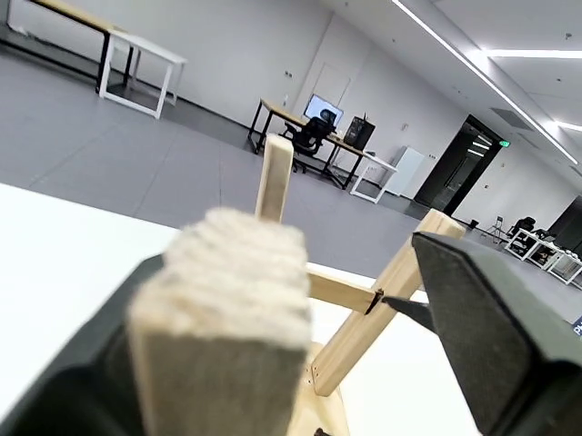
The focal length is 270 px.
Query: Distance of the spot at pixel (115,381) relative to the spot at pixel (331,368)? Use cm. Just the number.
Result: 28.4
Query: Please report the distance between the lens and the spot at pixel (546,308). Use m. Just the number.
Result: 0.054
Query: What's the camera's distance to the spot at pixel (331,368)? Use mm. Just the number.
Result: 293
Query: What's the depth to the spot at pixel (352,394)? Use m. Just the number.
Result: 0.349
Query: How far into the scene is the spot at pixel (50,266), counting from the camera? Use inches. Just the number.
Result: 12.0
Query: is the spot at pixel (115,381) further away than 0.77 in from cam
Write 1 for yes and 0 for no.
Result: 1
